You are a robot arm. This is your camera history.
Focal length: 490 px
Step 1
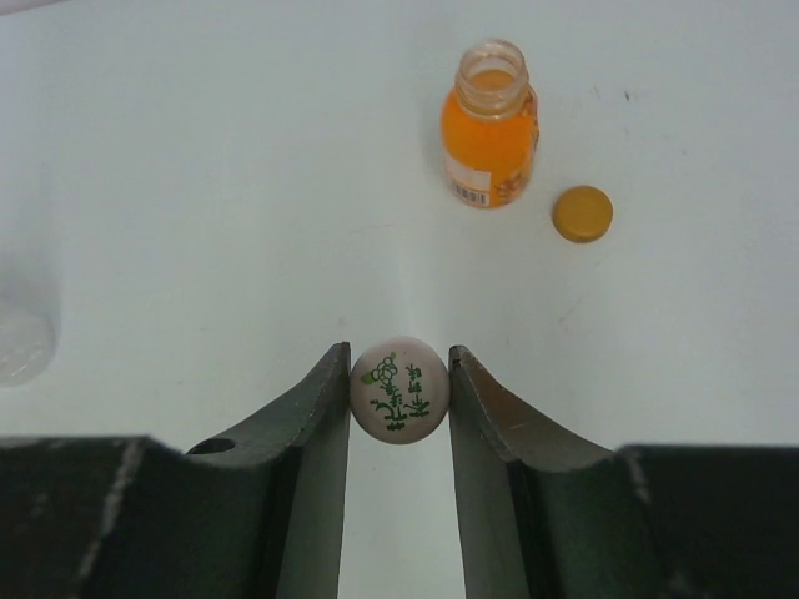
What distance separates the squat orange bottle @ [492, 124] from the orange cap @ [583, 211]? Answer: 103 mm
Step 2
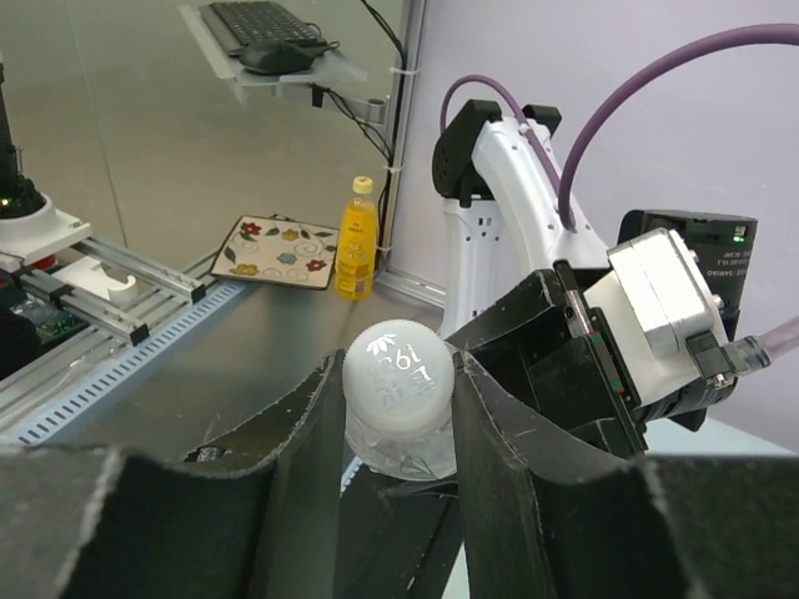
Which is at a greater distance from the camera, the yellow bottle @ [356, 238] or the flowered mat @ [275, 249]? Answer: the flowered mat
